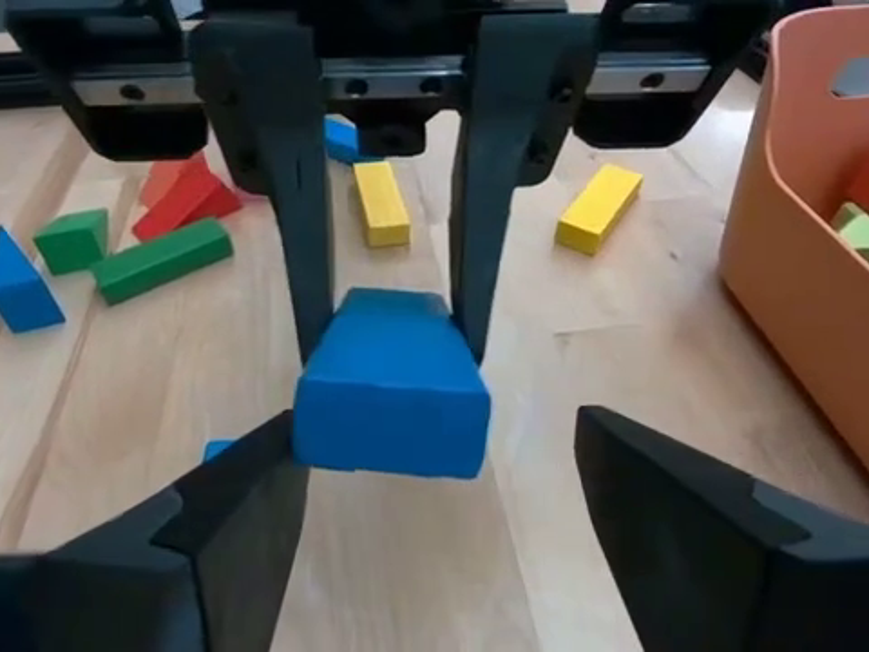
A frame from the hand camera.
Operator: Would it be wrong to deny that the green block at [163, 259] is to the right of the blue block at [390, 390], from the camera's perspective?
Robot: No
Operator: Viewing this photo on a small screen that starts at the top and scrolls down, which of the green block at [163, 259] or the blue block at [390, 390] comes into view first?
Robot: The green block
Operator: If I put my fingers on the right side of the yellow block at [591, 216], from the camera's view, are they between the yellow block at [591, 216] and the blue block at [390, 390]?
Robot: No
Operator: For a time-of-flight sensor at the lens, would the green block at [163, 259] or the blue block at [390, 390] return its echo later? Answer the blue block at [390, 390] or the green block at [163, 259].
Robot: The green block
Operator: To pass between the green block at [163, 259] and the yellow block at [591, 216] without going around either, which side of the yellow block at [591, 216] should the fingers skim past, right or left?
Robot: Left
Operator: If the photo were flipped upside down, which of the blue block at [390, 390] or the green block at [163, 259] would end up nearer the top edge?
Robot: The blue block
